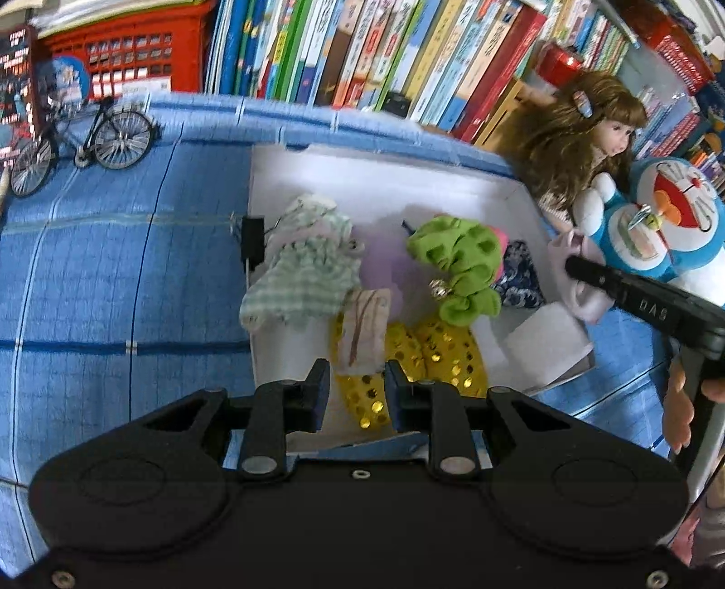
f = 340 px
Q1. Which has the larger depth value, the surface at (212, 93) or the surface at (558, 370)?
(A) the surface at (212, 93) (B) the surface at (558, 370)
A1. A

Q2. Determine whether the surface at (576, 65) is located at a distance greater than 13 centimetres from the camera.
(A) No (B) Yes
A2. B

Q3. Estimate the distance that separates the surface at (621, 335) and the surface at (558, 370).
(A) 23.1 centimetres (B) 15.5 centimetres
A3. A

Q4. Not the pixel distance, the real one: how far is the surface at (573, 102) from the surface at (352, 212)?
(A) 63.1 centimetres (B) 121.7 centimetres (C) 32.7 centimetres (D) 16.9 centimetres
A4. C

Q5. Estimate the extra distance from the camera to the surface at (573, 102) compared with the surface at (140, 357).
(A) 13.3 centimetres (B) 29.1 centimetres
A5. A

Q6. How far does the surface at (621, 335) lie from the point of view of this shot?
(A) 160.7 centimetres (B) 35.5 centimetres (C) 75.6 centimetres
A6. B

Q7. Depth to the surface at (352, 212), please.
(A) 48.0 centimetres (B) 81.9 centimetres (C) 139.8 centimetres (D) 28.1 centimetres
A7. D

